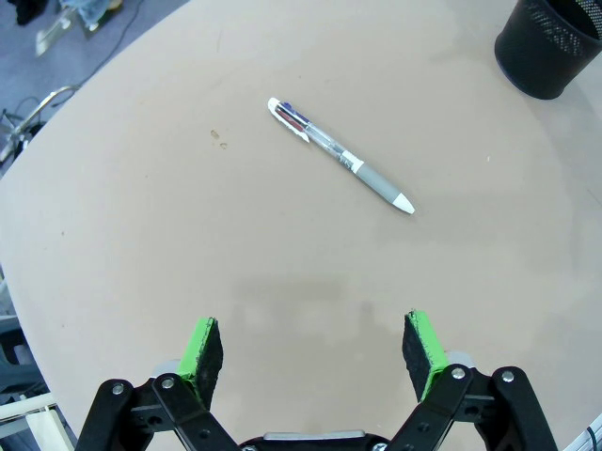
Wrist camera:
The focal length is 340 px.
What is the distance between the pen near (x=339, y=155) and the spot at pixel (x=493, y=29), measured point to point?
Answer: Straight line: 205 mm.
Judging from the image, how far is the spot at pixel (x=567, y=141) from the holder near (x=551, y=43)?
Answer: I'd say 98 mm.
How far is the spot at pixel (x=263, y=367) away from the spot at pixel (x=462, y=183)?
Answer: I'd say 205 mm.
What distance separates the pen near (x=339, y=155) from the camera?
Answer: 245 mm.
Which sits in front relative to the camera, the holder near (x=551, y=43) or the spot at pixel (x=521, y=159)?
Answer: The holder near (x=551, y=43) is closer.
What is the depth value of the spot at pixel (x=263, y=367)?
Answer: 243 mm from the camera.
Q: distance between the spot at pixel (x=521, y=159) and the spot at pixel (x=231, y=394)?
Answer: Straight line: 299 mm.
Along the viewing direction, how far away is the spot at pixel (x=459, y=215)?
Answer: Depth: 235 mm.
